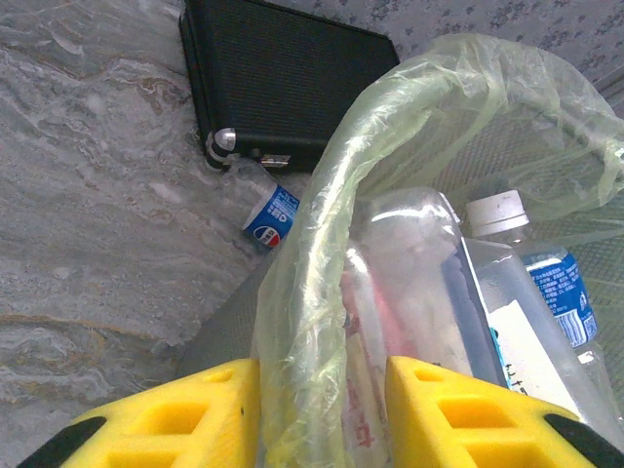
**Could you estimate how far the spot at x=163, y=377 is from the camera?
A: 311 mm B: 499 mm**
A

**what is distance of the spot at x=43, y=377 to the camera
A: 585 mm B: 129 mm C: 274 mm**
C

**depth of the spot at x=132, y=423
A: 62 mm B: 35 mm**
A

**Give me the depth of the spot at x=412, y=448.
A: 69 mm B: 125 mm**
A

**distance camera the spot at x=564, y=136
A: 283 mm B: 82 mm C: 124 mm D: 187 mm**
D

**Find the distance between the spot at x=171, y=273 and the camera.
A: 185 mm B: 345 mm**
B

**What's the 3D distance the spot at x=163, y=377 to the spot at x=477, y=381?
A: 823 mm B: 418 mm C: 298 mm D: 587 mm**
C

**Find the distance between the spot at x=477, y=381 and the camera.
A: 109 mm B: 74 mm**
B

